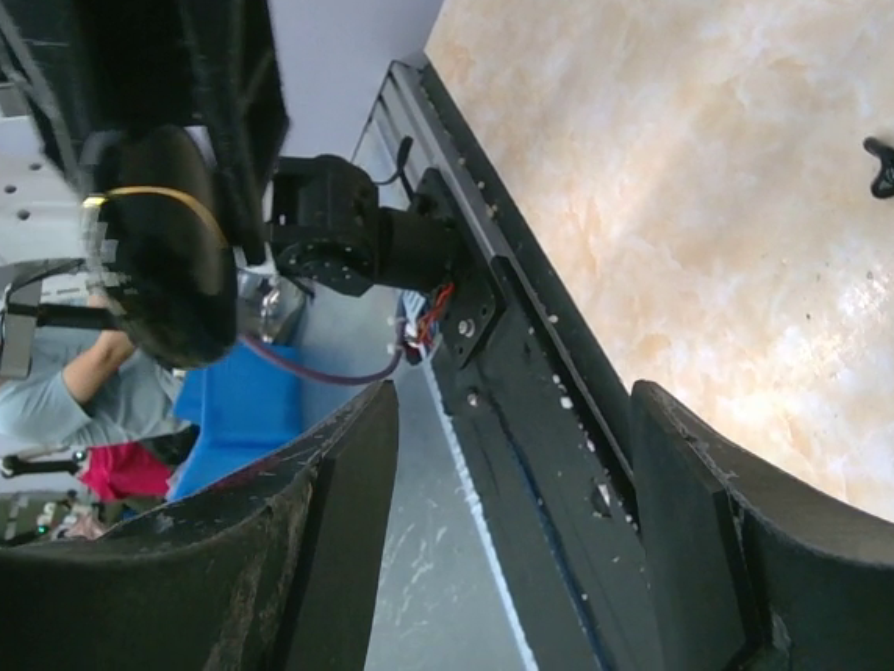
Q: side-to-side offset of the case located at (x=161, y=252) from fingertips
a. left by 6 centimetres
b. right by 6 centimetres
A: a. left by 6 centimetres
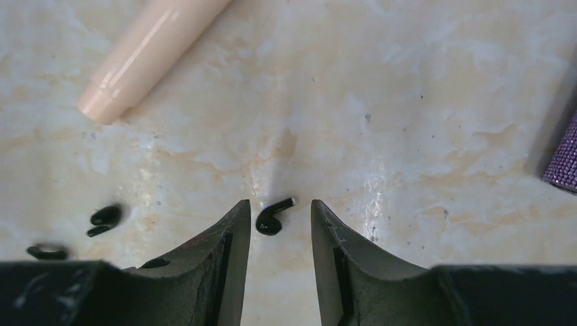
Q: side-to-side offset of the earbud from fingertips
Measure in cm.
A: Left by 1 centimetre.
